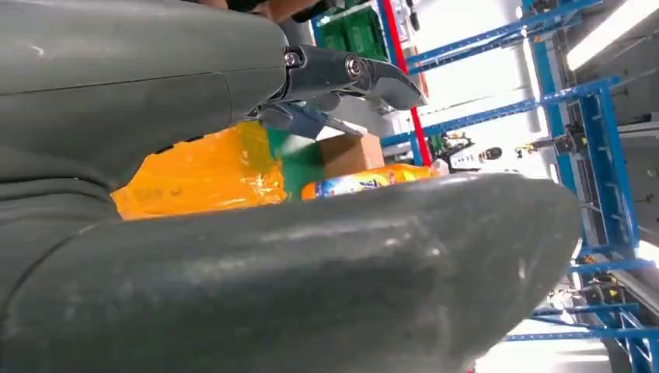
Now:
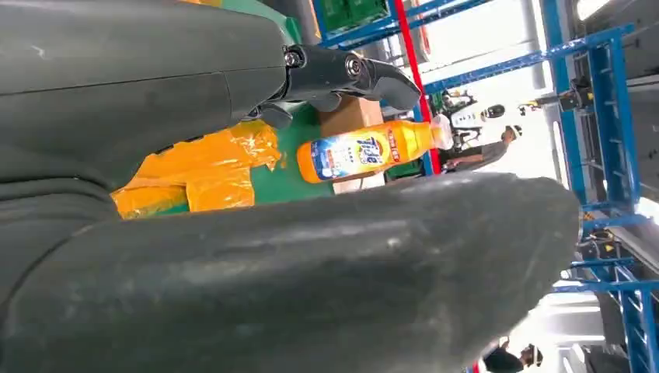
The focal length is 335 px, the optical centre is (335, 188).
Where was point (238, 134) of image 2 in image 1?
[247, 174]
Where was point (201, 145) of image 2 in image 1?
[213, 184]
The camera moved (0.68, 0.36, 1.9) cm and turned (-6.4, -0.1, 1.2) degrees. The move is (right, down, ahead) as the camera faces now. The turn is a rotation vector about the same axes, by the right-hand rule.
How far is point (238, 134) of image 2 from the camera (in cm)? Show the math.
Same point in image 1: (247, 174)
Lens distortion: small
Without the rotation = (247, 174) rotated by (6.4, 0.1, -1.2) degrees = (246, 138)
Disparity in x = 246 − 238 = 8 px, too small to triangulate
Depth by eye ≈ 47.7 cm
